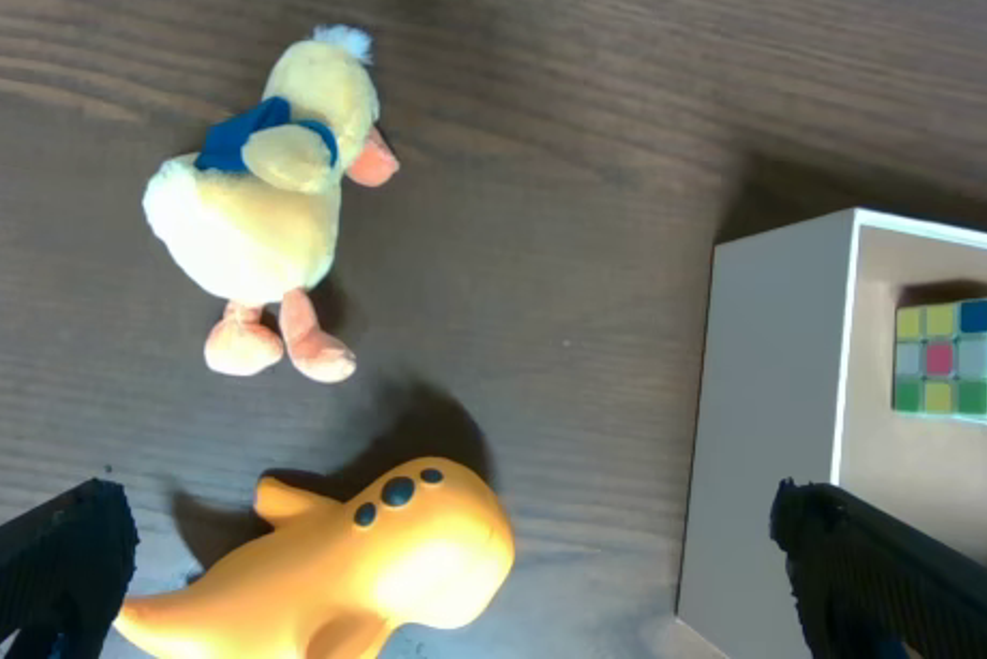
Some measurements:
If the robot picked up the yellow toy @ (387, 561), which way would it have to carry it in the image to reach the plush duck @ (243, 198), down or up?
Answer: up
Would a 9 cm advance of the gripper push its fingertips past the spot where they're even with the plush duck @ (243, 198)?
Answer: no
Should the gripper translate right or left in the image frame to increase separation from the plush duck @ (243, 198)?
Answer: right
